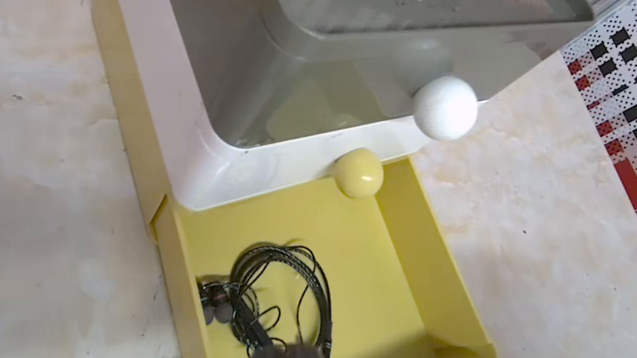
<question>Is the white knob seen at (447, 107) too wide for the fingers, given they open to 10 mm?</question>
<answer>Yes</answer>
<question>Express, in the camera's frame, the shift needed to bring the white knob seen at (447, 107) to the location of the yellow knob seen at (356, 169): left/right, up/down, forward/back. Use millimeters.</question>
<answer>Left by 30 mm, then down by 31 mm, then forward by 57 mm</answer>
